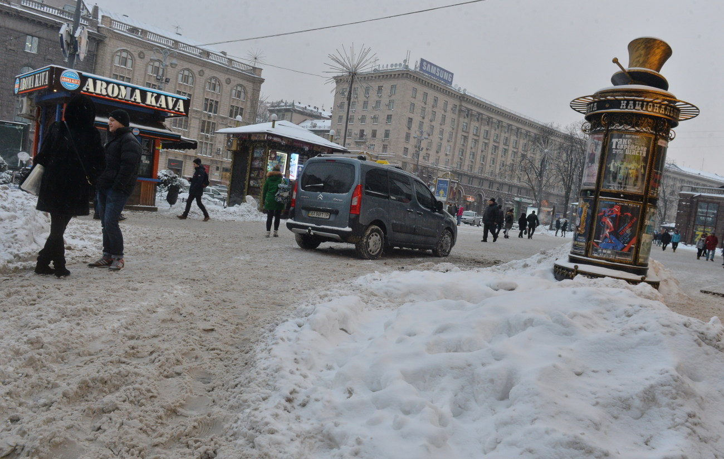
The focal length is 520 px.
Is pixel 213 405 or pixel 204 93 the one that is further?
pixel 204 93

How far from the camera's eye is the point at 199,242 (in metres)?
10.6

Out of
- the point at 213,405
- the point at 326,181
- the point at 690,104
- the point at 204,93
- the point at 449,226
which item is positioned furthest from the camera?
the point at 204,93

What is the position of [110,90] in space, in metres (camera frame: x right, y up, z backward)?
(-7.63, 4.21, -15.77)

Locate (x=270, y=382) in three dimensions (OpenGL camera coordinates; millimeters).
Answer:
(-622, -1039, -3525)

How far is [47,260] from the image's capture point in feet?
19.3

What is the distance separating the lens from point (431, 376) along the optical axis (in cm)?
338

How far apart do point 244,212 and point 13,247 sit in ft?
43.8

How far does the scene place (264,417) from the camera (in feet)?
9.96

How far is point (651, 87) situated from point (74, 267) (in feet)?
28.4

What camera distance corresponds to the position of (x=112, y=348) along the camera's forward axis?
3.93m

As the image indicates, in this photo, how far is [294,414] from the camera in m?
3.12

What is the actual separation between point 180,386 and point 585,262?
6.53 metres

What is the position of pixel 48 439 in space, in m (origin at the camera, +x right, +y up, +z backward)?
(-1.61, -1.08, -2.68)

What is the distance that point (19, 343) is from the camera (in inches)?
147

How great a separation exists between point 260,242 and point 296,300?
583cm

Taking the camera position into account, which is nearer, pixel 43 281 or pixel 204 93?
pixel 43 281

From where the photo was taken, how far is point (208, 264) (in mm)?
8016

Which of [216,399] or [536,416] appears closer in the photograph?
[536,416]

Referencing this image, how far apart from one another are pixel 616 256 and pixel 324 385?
6.03 m

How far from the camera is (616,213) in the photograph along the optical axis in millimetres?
7898

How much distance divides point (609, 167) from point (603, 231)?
979mm

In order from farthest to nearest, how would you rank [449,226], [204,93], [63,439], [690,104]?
[204,93]
[449,226]
[690,104]
[63,439]
